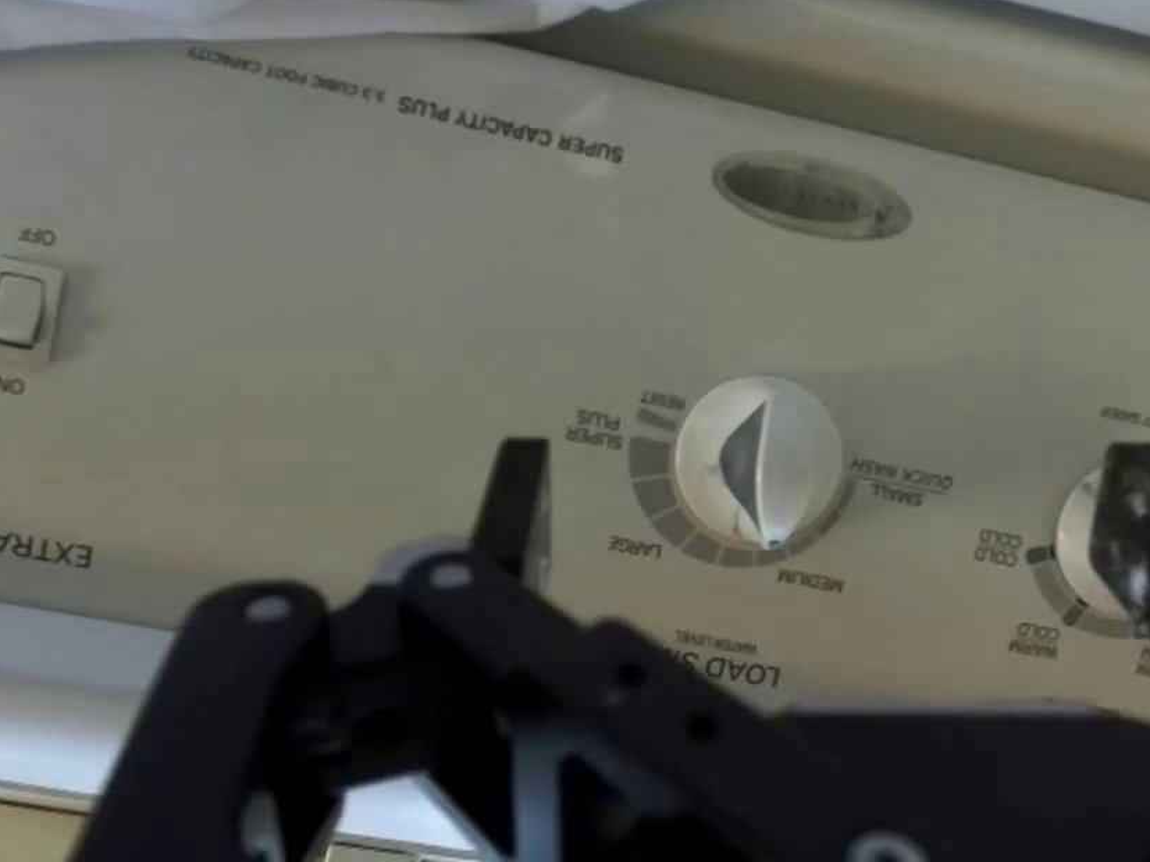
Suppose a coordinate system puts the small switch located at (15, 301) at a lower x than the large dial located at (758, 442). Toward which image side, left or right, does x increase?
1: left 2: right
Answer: 2: right
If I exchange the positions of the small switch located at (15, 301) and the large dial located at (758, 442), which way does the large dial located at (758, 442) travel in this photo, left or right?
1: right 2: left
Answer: 2: left
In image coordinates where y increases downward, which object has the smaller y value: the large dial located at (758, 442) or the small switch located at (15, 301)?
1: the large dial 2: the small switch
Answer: 2: the small switch
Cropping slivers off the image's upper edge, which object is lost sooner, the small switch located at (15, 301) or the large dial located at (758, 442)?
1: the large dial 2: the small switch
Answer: 2: the small switch
